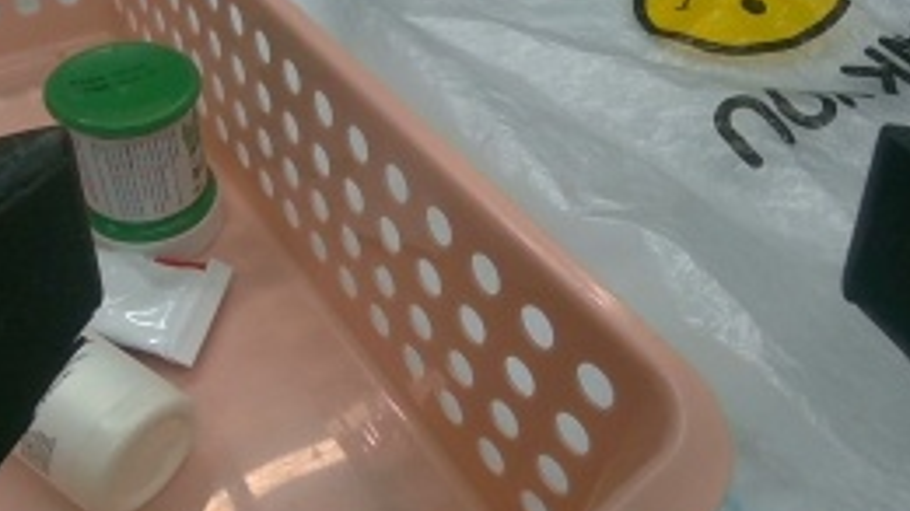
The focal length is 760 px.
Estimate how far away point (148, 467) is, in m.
0.17
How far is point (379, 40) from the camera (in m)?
0.33
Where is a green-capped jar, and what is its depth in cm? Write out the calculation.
Location: (120, 92)
Edges: (116, 42), (144, 251)
Size in the image = √((144 − 116)² + (251 − 42)²) = 211 px
Actual size ≈ 5.9 cm
Distance = focal length × actual size / size in the image = 760 × 5.9 / 211 = 21.3 cm
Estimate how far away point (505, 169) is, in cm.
27.0
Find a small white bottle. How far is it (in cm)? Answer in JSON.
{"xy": [106, 442], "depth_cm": 15.9}
